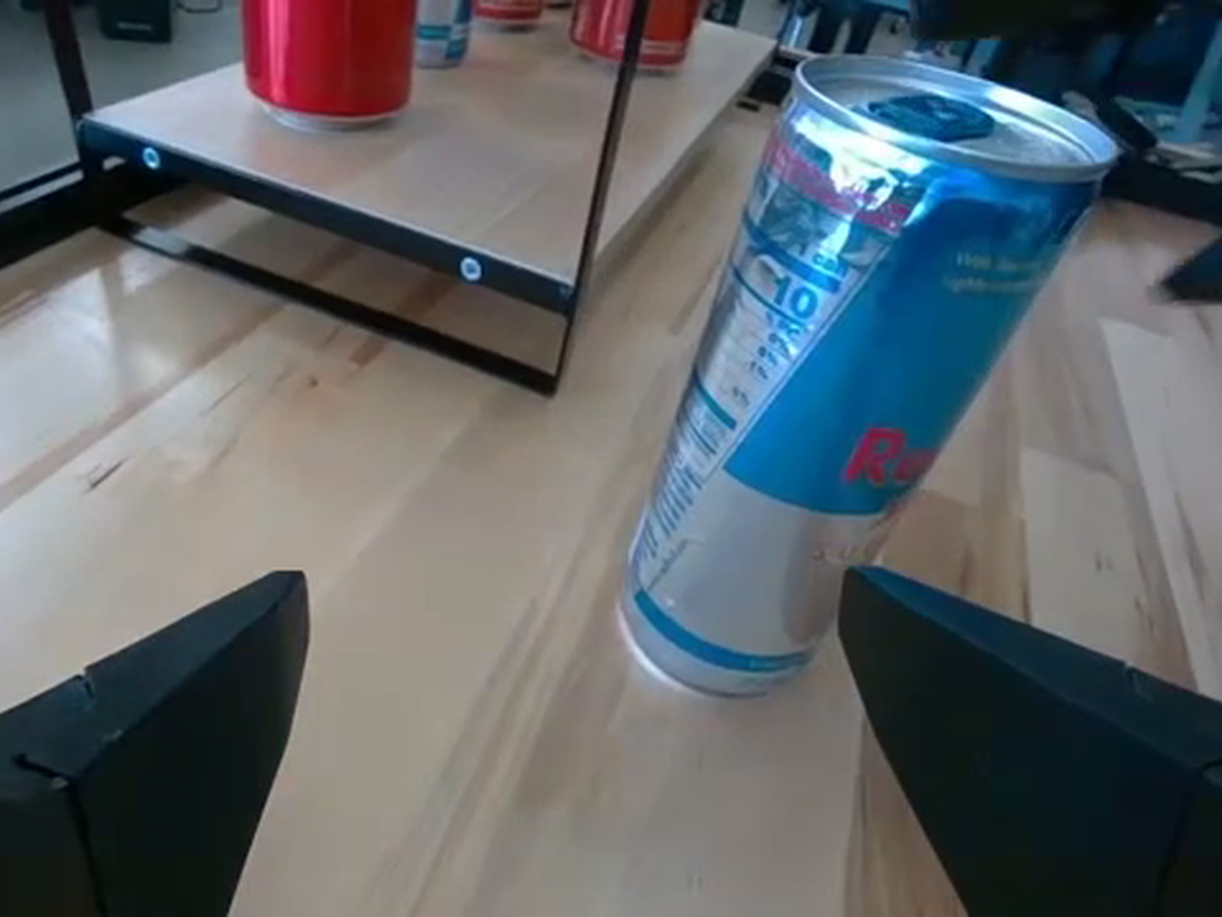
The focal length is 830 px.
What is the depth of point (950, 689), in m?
0.084
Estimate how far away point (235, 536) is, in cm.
22.2
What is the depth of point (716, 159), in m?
0.491
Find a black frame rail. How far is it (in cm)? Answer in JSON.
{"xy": [403, 240], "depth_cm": 27.4}
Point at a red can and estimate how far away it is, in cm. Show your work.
Pixel: (329, 47)
Edge pixels: (245, 63), (411, 63)
Size in the image = 411 − 245 = 166 px
True size ≈ 6.3 cm
Distance from the camera = focal length × true size ÷ size in the image = 830 × 6.3 ÷ 166 = 31.5 cm
